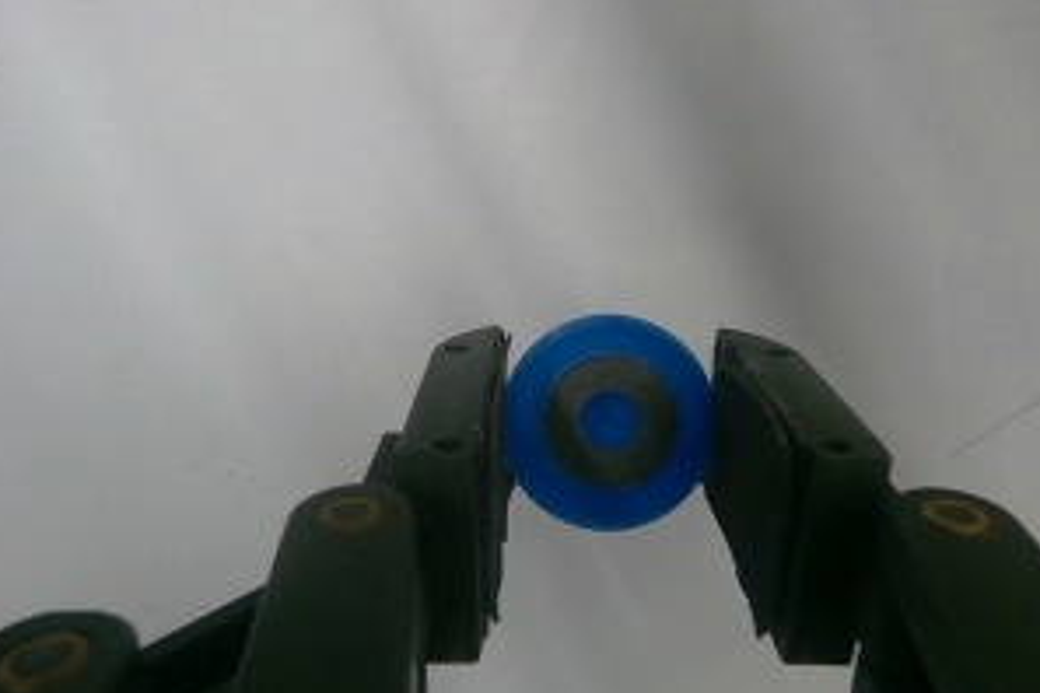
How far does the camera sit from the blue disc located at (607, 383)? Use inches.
4in.
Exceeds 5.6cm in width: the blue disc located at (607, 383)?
Nope.
